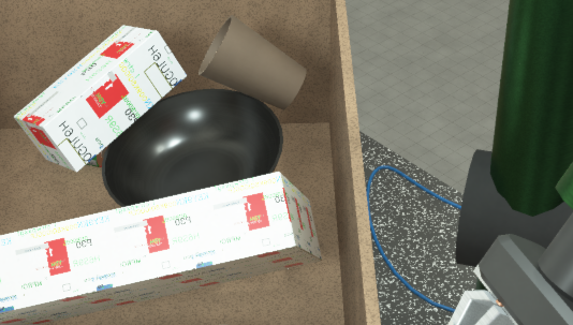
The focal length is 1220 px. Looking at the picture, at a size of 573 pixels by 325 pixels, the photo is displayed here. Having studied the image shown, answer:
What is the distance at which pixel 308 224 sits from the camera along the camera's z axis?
1041 millimetres

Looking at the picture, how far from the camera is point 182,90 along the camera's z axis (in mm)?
1373

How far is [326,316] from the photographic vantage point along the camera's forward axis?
115.0 centimetres

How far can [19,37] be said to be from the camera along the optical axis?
1.33 meters

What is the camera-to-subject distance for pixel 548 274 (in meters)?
0.60

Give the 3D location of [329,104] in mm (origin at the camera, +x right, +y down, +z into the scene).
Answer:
(49, -65, 1371)

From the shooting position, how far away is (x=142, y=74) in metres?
1.18

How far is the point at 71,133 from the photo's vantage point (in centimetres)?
114.6

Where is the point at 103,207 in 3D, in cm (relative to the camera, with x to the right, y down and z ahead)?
(-19.1, 4.7, 128.6)

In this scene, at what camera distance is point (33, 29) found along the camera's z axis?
4.340 feet

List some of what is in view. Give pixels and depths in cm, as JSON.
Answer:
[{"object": "box", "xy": [101, 97], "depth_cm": 115.7}, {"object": "bowl", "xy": [192, 146], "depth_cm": 120.5}, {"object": "cup", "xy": [252, 65], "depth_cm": 114.7}]

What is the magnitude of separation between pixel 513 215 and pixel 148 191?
1.281 ft
